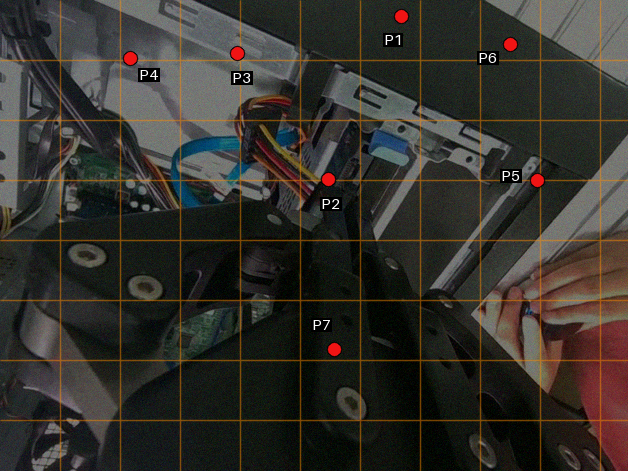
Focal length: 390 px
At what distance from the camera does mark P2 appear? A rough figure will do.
Roughly 0.18 m

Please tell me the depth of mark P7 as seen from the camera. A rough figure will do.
Roughly 0.07 m

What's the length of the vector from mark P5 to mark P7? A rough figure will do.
Roughly 0.14 m

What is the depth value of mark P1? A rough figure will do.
Roughly 0.12 m

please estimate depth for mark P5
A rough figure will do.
Roughly 0.17 m

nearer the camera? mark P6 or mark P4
Mark P6

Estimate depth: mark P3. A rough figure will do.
Roughly 0.13 m

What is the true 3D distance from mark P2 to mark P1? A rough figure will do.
Roughly 0.08 m

